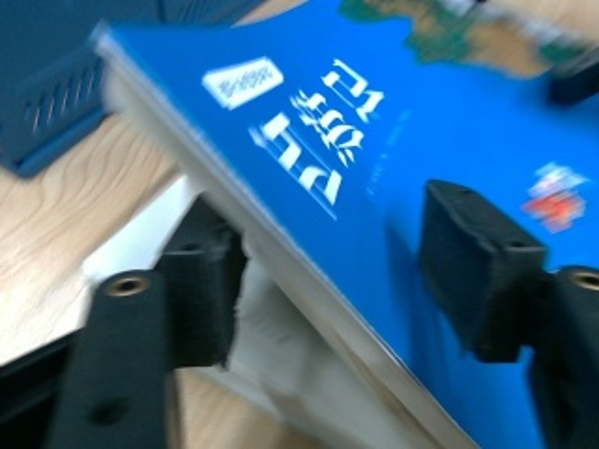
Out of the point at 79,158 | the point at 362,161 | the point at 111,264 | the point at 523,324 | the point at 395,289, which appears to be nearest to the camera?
the point at 523,324

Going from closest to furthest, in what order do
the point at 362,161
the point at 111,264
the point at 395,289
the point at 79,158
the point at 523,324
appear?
the point at 523,324
the point at 395,289
the point at 362,161
the point at 111,264
the point at 79,158

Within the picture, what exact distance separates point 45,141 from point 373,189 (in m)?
0.129

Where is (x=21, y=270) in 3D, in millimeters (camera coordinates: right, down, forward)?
(-95, 16, 139)

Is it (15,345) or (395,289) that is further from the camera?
(15,345)

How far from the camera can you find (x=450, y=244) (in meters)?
0.087

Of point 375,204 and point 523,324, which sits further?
point 375,204

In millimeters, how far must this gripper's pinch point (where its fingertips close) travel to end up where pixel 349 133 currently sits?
32

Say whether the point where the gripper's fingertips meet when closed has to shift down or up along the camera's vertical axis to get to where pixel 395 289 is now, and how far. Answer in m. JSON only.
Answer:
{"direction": "down", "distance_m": 0.020}

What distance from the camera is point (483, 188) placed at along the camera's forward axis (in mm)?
145

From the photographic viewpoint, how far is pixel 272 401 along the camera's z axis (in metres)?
0.126

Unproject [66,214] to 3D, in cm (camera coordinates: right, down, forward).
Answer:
(-8.7, -0.4, 15.3)

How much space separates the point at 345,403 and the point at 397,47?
14.7cm

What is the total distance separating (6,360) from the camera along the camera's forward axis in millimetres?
124

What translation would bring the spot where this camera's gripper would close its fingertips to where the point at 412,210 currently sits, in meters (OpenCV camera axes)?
(0.028, 0.000, 0.014)

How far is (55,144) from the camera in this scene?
162 millimetres

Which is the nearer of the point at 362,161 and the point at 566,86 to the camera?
the point at 362,161

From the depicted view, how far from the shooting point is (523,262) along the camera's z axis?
0.071 metres

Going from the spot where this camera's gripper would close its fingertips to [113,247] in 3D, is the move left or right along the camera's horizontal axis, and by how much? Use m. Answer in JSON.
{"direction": "left", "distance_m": 0.074}

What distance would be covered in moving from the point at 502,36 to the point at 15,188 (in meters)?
0.238

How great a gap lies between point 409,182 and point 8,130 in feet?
0.455

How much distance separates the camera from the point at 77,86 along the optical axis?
6.26 inches

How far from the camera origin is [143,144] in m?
0.177

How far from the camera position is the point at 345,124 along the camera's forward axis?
0.130 m

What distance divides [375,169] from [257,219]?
5.4cm

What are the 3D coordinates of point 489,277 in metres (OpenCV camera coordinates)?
(0.035, 0.010, 0.073)
